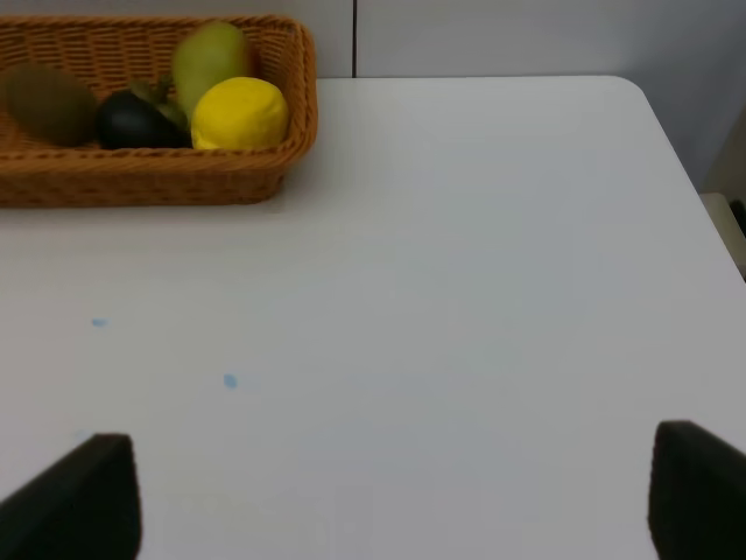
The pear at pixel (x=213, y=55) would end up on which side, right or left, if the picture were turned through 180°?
right
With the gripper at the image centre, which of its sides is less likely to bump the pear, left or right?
right
